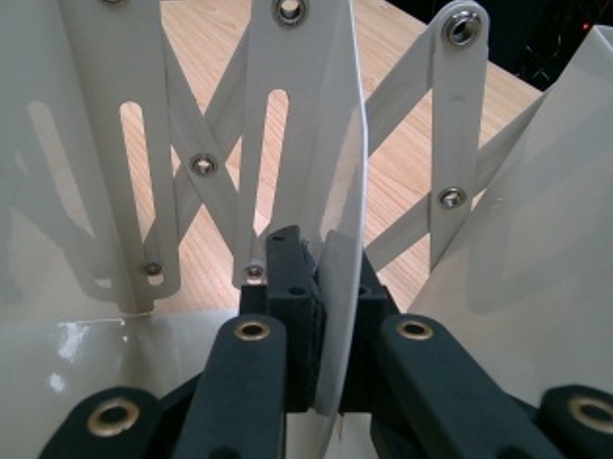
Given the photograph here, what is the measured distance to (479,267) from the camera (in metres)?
0.142

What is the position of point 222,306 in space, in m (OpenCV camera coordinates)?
(-0.044, 0.040, 0.217)

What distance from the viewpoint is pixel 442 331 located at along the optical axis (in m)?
0.072

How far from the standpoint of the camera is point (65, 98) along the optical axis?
4.15 inches

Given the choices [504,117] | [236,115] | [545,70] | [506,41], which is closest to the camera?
[236,115]

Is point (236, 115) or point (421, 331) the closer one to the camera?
point (421, 331)

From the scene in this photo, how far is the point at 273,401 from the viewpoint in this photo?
0.054 metres

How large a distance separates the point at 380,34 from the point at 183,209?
42.7cm

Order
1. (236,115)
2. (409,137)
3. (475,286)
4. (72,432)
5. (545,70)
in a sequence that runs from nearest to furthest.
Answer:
(72,432) → (236,115) → (475,286) → (409,137) → (545,70)

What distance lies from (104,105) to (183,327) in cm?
12.7

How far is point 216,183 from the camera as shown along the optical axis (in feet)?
0.437

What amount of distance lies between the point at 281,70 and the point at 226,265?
0.152 m

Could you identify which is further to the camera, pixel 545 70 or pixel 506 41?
pixel 545 70

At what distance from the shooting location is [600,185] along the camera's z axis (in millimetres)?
94

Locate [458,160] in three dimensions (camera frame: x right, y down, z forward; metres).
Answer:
(0.044, -0.020, 0.128)

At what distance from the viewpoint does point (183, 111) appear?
111 millimetres

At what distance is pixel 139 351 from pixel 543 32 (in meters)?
1.844

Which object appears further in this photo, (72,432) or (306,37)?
(306,37)

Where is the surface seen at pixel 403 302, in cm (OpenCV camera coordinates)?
(5.2, 4.0, 23.5)

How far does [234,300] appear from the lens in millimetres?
220

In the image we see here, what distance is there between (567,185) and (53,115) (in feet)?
0.421

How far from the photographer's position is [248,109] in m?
0.108

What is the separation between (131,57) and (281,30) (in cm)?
3.5
